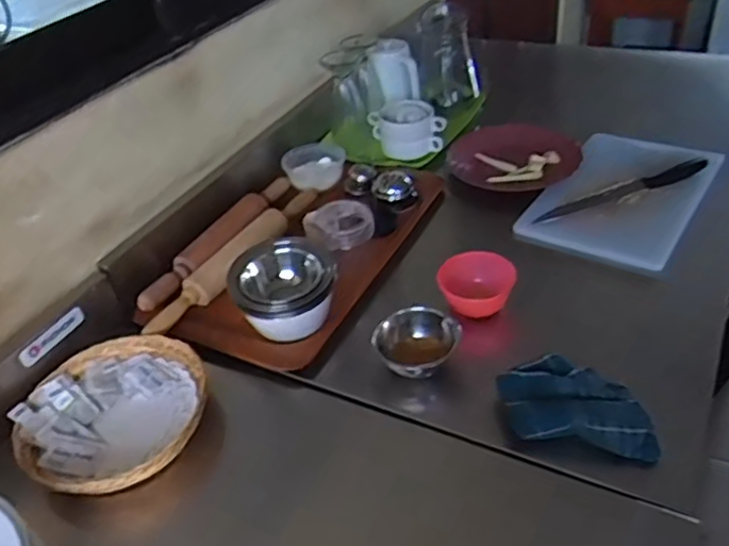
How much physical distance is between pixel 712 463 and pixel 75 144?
5.590ft

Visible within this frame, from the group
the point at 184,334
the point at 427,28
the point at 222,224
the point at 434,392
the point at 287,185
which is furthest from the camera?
the point at 427,28

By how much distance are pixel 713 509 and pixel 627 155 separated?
100.9cm

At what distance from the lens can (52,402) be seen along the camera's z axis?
79.6cm

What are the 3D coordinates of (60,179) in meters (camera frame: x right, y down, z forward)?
(-0.408, -0.125, 0.869)

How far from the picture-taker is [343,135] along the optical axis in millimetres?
1246

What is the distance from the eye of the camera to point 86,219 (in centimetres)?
91.6

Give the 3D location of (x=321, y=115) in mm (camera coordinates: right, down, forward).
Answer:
(-83, -306, 1268)

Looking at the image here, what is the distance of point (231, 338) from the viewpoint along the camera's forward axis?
2.933 ft

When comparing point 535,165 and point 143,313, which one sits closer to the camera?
point 143,313

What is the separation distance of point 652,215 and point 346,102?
23.29 inches

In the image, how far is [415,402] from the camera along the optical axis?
79.6cm

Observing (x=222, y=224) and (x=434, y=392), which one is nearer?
(x=434, y=392)

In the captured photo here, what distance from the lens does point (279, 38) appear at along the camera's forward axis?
1.206 meters

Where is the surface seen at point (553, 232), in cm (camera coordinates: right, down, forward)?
(30.4, -6.5, 104.8)

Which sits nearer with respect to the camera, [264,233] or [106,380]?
[106,380]

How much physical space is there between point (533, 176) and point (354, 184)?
325 mm

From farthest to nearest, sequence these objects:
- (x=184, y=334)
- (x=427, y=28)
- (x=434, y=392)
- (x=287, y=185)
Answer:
1. (x=427, y=28)
2. (x=287, y=185)
3. (x=184, y=334)
4. (x=434, y=392)

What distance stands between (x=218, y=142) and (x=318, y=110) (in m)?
0.259

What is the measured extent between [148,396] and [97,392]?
0.068 metres

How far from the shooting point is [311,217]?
3.302 feet

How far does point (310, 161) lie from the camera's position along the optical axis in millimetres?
1193

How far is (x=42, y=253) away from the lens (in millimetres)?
856
